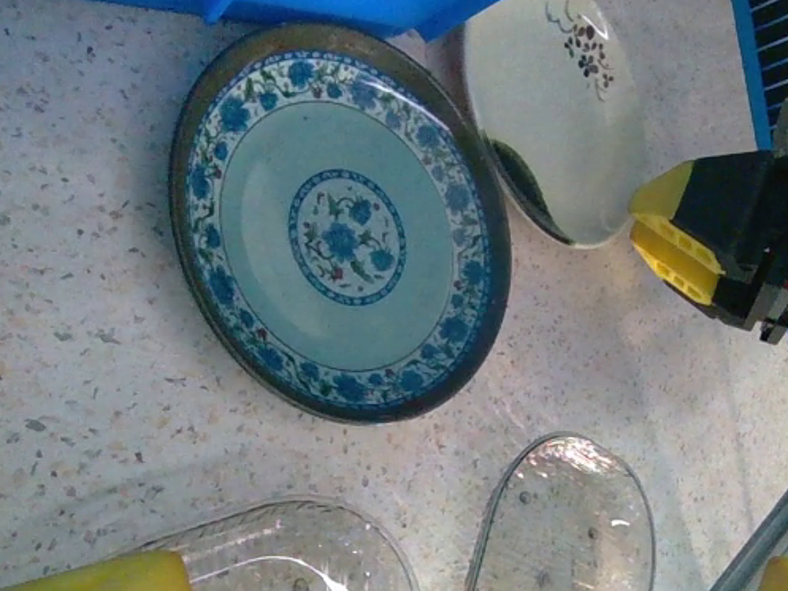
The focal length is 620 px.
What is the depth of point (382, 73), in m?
0.25
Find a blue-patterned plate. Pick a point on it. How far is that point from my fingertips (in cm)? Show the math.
Where the fingertips would meet: pixel (471, 588), depth ≈ 9.3 cm
Blue-patterned plate: pixel (341, 227), depth ≈ 24.0 cm
Forward = object depth - fingertip depth = 24.0 - 9.3 = 14.7 cm
Right of the fingertips ≈ -4.8 cm
Down from the fingertips ≈ -8.7 cm
Total distance = sqrt(forward^2 + right^2 + down^2) = sqrt(14.7^2 + (-4.8)^2 + (-8.7)^2) = 17.7 cm
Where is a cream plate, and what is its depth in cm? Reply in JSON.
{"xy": [549, 76], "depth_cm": 34.3}
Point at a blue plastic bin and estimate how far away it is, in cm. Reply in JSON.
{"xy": [387, 10], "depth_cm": 23.5}
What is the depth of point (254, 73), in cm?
21.2
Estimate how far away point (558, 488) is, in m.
0.33
